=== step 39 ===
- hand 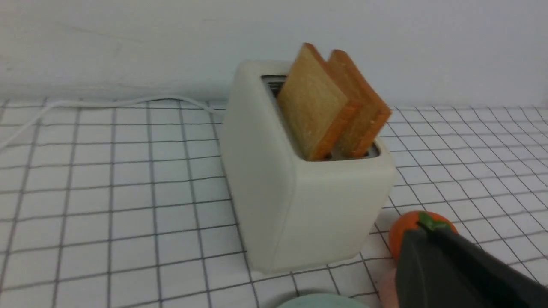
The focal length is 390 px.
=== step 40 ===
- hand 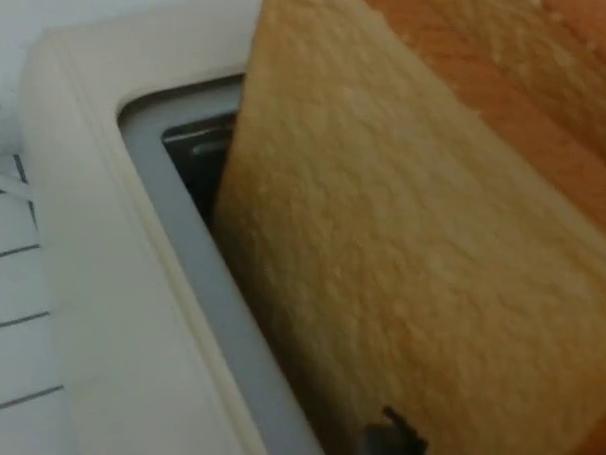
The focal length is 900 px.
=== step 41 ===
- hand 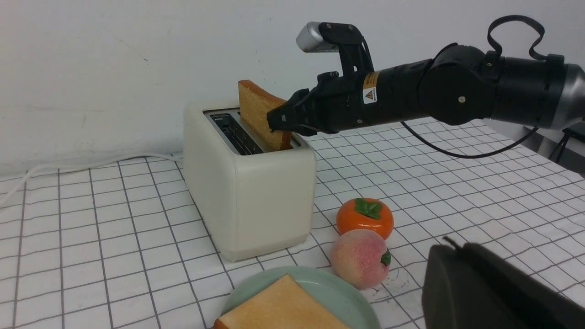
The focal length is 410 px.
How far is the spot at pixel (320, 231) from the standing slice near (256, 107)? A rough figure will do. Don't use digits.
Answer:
two hundred seventeen millimetres
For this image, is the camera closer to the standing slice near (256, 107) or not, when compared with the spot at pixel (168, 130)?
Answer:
yes
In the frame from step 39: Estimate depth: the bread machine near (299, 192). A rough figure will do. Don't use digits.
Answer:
three hundred eighteen millimetres
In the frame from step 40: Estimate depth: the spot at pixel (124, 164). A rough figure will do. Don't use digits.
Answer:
one hundred eighty-two millimetres
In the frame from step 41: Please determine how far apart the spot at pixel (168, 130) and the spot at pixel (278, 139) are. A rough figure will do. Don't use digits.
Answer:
three hundred twenty-eight millimetres
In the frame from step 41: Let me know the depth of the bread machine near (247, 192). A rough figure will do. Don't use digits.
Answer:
four hundred eighty-one millimetres
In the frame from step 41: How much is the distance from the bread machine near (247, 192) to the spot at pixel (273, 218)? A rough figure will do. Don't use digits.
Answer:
fifty-nine millimetres
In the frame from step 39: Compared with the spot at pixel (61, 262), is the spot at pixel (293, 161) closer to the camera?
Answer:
yes
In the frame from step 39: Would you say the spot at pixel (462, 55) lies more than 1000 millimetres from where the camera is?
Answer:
no
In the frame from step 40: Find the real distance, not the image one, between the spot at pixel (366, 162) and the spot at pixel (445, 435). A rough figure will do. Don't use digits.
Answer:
forty-four millimetres
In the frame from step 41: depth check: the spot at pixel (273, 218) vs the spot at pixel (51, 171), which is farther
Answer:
the spot at pixel (51, 171)
